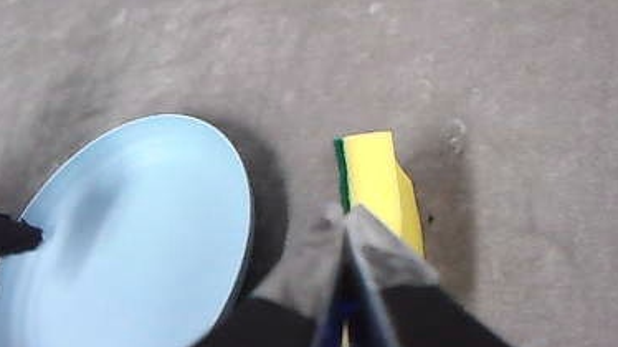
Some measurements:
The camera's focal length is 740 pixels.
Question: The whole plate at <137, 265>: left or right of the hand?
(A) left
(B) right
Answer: A

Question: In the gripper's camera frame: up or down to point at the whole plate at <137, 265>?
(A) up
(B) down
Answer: B

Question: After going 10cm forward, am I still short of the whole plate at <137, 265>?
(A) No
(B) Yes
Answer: B

